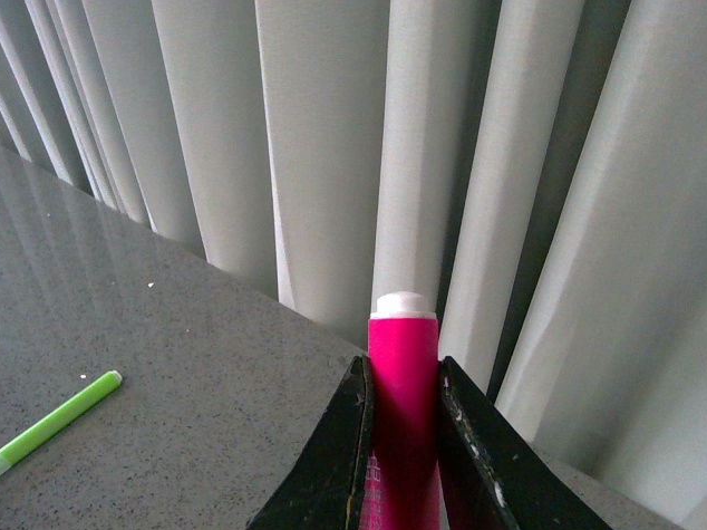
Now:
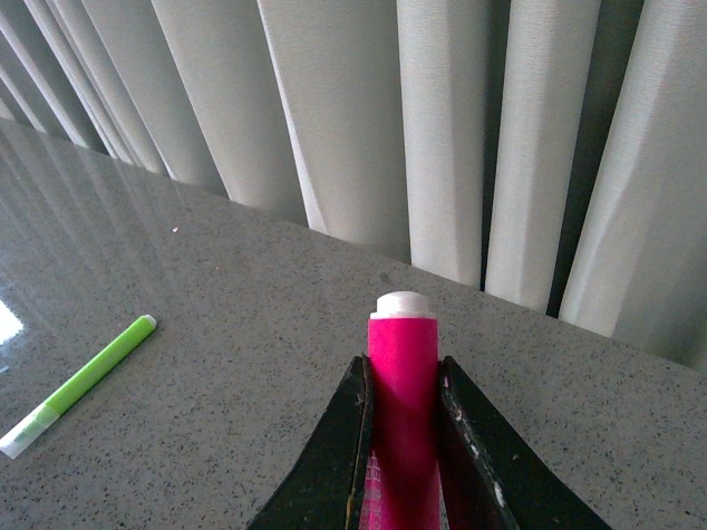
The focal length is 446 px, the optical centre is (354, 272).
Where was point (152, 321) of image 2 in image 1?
[118, 377]
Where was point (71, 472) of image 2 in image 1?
[16, 527]
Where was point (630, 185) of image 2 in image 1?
[552, 323]
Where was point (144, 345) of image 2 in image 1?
[107, 400]
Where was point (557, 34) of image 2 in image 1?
[503, 202]
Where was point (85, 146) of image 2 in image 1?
[69, 183]
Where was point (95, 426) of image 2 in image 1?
[46, 481]
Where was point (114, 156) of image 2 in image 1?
[98, 198]
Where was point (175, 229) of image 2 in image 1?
[151, 284]
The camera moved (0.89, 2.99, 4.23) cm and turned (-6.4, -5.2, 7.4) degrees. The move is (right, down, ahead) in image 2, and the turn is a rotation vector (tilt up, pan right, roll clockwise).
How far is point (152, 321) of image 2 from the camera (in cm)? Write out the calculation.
Same point in image 1: (118, 377)
Lens distortion: small
Without the rotation = (118, 377) rotated by (6.4, 5.2, -7.4) degrees = (183, 347)
Parallax in x = 183 − 152 = 31 px
Pixels from centre = 183 − 354 = -171 px
Depth = (focal length × move right − pixels from centre × move ahead) / parallax = (446 × 0.89 − (-171) × 4.23) / 31 = (396.94 − (-723.33)) / 31 = 1120.27 / 31 = 36.1 cm
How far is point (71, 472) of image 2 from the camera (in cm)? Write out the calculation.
Same point in image 1: (16, 527)
Lens distortion: small
Without the rotation = (16, 527) rotated by (6.4, 5.2, -7.4) degrees = (120, 486)
Parallax in x = 120 − 71 = 49 px
Pixels from centre = 120 − 354 = -234 px
Depth = (focal length × move right − pixels from centre × move ahead) / parallax = (446 × 0.89 − (-234) × 4.23) / 49 = (396.94 − (-989.82)) / 49 = 1386.76 / 49 = 28.3 cm
